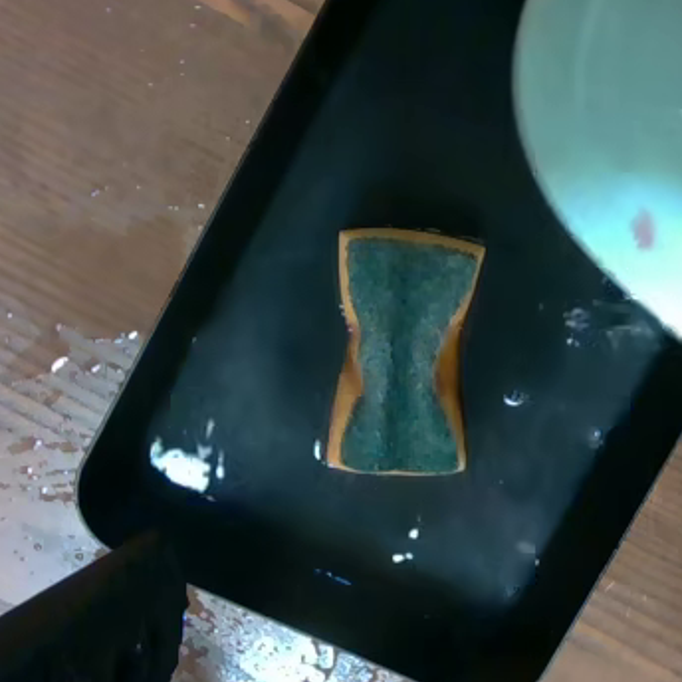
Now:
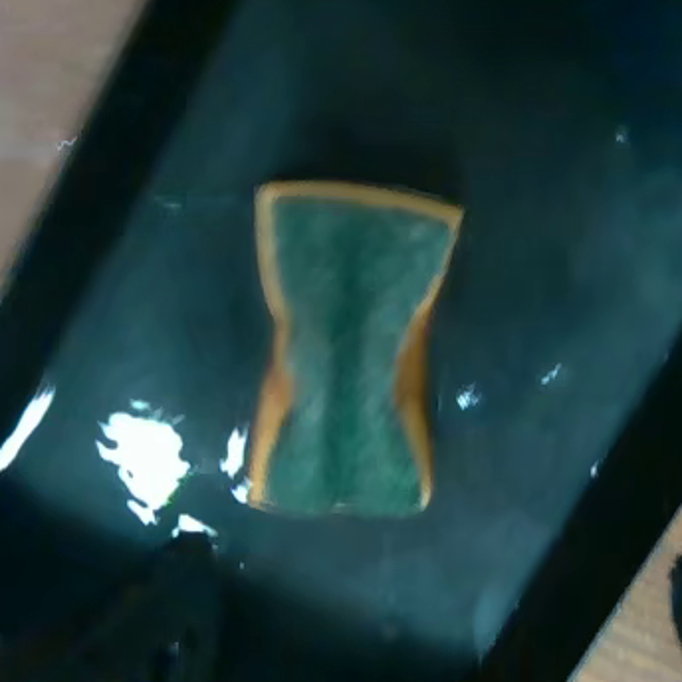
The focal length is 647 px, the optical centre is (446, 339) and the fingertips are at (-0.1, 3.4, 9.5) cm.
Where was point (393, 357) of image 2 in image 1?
[434, 354]
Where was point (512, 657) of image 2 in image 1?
[534, 601]
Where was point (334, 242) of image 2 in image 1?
[392, 269]
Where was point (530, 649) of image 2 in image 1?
[549, 597]
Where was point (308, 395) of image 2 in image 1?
[373, 383]
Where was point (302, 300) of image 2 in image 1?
[370, 312]
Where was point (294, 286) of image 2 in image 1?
[364, 301]
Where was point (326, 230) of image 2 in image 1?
[387, 261]
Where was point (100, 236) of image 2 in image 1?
[224, 272]
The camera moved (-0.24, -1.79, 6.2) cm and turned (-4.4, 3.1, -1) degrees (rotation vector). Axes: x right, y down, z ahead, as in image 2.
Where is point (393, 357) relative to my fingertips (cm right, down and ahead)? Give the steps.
Same point in image 1: (434, 354)
Lens distortion: small
Corrected for the turn = (434, 354) rotated by (4.4, -3.1, 1) degrees = (399, 304)
Shift in y = 304 - 357 = -53 px
Pixels from centre = 304 - 339 = -35 px
Depth = (focal length · move down - pixels from centre · move ahead) / shift = (647 · (-1.79) - (-35) · 6.2) / (-53) = (-1158.13 - (-217)) / (-53) = -941.13 / (-53) = 17.8 cm
Right of the camera = (x - centre x) · depth / focal length = (393 - 446) · 17.8 / 647 = -1.5 cm
Down from the camera = (y - centre y) · depth / focal length = (357 - 339) · 17.8 / 647 = 0.5 cm
Offset = (right, down, depth) - fingertips = (-1.5, 0.5, 17.8) - (-0.1, 3.4, 9.5) = (-1.4, -2.9, 8.3) cm
Between the fingers? no
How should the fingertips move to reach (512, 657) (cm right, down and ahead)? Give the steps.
Same point in image 1: (534, 601)
Lens distortion: small
Corrected for the turn = (534, 601) rotated by (4.4, -3.1, 1) degrees = (493, 545)
Shift in y = 545 - 657 = -112 px
Pixels from centre = 545 - 339 = 206 px
Depth = (focal length · move down - pixels from centre · move ahead) / shift = (647 · (-1.79) - 206 · 6.2) / (-112) = (-1158.13 - 1277.2) / (-112) = -2435.33 / (-112) = 21.7 cm
Right of the camera = (x - centre x) · depth / focal length = (512 - 446) · 21.7 / 647 = 2.2 cm
Down from the camera = (y - centre y) · depth / focal length = (657 - 339) · 21.7 / 647 = 10.7 cm
Offset = (right, down, depth) - fingertips = (2.2, 10.7, 21.7) - (-0.1, 3.4, 9.5) = (2.3, 7.3, 12.2) cm
Between the fingers? no
